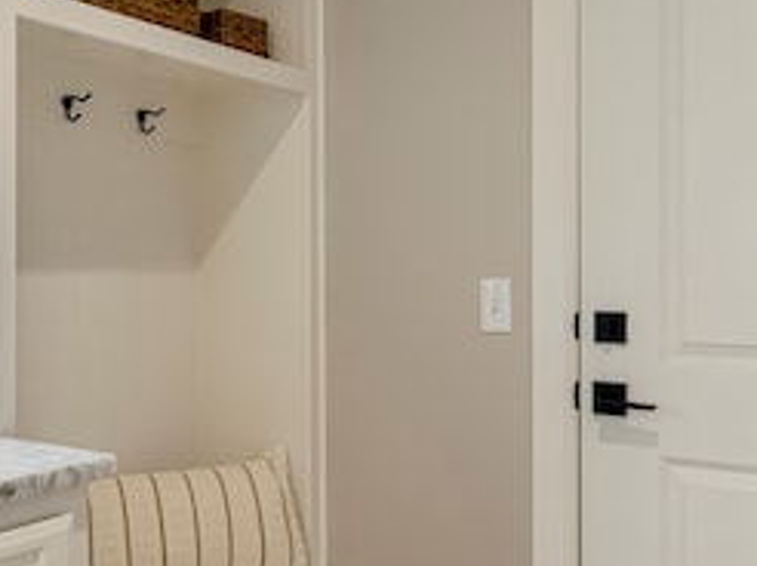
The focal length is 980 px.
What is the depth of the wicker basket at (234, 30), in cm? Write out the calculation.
Opposite edges: (199, 21), (270, 39)
Physical size ≈ 16.8 cm
Apparent size = √((270 − 199)² + (39 − 21)²) = 73 px
Depth = focal length × physical size / apparent size = 980 × 16.8 / 73 = 225.5 cm
